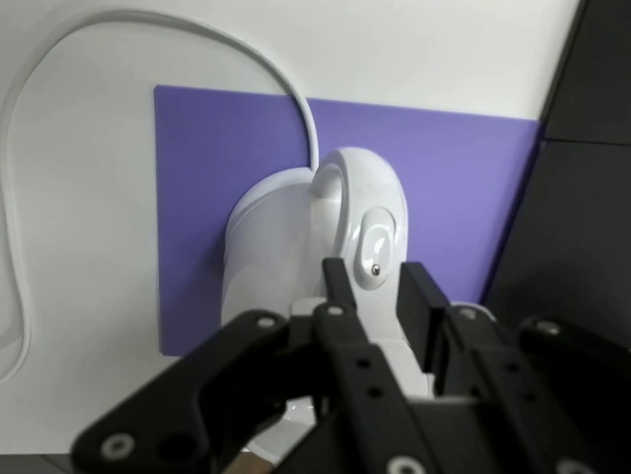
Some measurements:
**Estimate depth: the surface at (x=512, y=239). A rough figure will do.**
The camera is 43 cm from the surface at (x=512, y=239).

**Distance from the surface at (x=607, y=329) to the surface at (x=350, y=52)? A rough figure will do.**
It comes to 37 cm.

**Of the surface at (x=607, y=329) and the surface at (x=35, y=230), which is a longer way from the camera?**
It would be the surface at (x=607, y=329).

**How much distance separates the camera from the surface at (x=203, y=228)? A rough figure will do.**
40 cm or so.

**please estimate depth for the surface at (x=350, y=52)
A rough figure will do.**
I'd say 34 cm.

